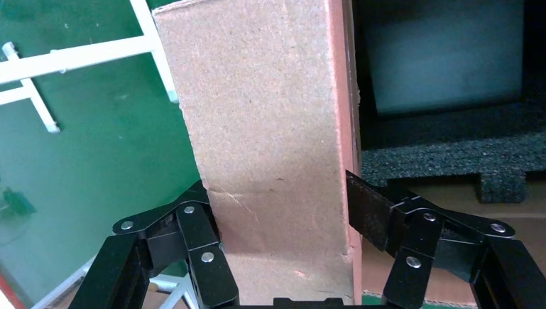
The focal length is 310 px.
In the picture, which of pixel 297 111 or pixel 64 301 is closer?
pixel 297 111

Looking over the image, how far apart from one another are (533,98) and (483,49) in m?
0.08

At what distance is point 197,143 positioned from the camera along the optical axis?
0.12m

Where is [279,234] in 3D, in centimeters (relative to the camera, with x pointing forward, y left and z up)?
(12.7, -0.3, -3.3)

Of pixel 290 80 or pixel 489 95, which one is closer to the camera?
pixel 290 80

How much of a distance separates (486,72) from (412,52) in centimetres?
8.1

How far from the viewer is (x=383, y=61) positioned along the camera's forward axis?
383 millimetres

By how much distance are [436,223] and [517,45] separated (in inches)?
12.75

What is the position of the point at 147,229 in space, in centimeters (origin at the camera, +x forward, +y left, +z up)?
(11.0, 4.5, -2.7)

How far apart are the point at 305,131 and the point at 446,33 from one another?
0.32 metres

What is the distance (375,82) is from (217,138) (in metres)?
0.33

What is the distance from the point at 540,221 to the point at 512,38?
0.19 m

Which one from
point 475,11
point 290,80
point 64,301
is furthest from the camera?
point 64,301

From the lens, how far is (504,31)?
0.33m

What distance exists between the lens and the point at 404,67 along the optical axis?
37.9cm

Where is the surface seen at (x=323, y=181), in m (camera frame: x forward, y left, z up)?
(0.115, -0.019, -0.010)

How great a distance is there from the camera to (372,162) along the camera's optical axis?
366 millimetres

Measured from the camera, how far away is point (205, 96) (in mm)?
111

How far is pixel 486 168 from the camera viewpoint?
12.44 inches

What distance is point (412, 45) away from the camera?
0.36m

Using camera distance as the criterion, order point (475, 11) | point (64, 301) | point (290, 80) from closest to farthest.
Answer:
1. point (290, 80)
2. point (475, 11)
3. point (64, 301)

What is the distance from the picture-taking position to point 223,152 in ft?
0.39
